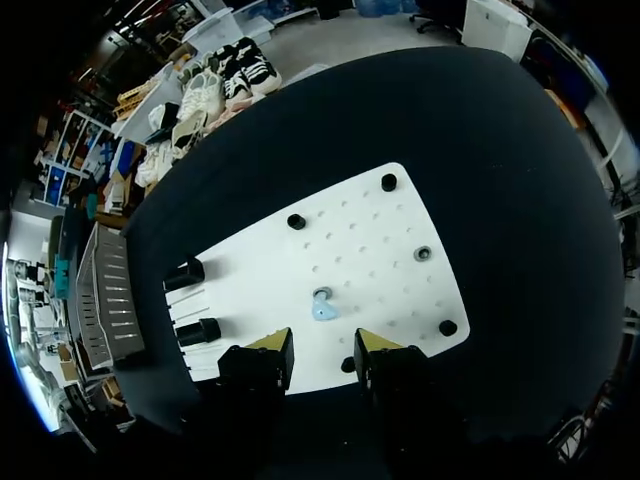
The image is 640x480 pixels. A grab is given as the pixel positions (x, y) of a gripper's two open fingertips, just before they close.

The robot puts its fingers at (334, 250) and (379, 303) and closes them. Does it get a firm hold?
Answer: No

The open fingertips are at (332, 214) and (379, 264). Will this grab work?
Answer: No

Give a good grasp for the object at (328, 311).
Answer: [[308, 315], [345, 287]]

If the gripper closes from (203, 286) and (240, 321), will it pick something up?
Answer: No

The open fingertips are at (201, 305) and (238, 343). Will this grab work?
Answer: Yes

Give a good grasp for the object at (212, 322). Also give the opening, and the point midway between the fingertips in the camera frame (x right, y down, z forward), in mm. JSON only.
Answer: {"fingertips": [[214, 345], [224, 308]], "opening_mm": 43, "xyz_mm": [-100, 72, 173]}

